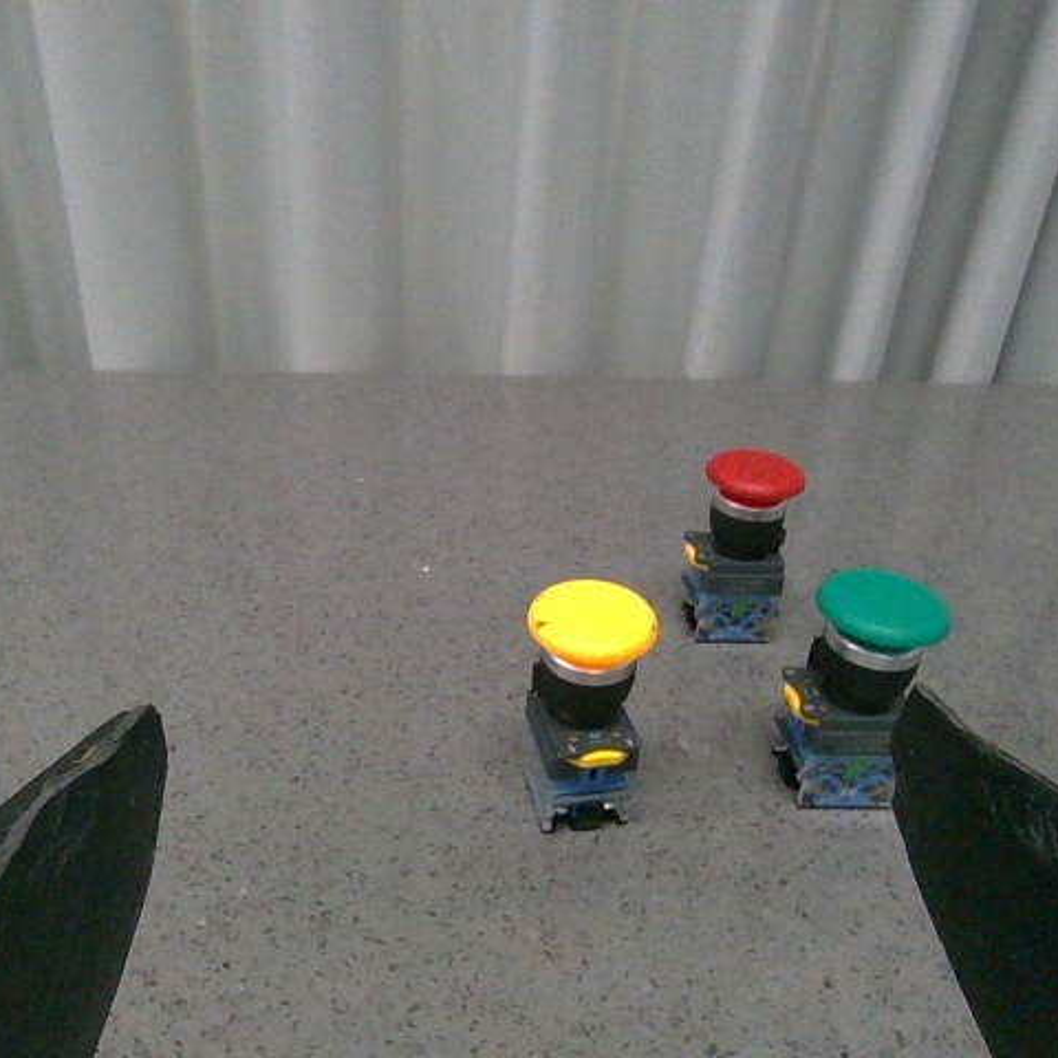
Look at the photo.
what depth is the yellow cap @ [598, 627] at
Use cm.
25.9
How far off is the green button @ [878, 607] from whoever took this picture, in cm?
27.0
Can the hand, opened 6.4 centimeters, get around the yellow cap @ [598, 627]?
yep
